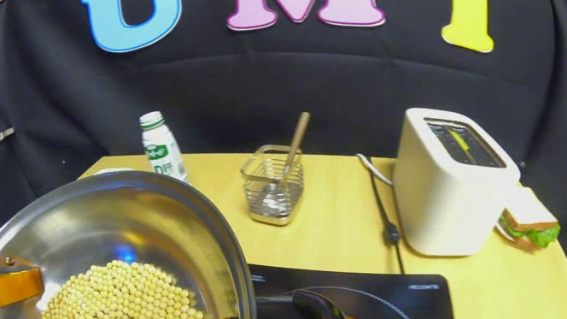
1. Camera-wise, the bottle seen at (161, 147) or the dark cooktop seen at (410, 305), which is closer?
The dark cooktop.
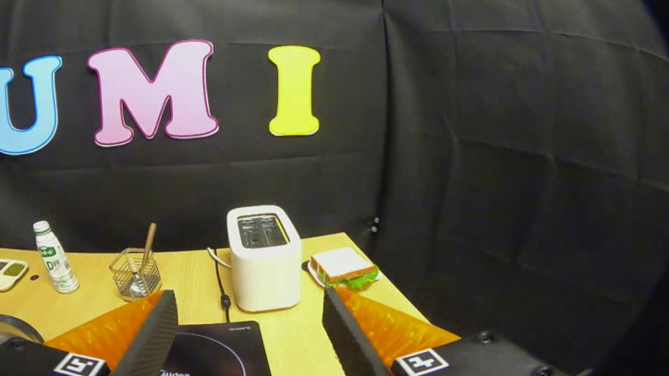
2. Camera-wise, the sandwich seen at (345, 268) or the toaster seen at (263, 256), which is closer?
The toaster.
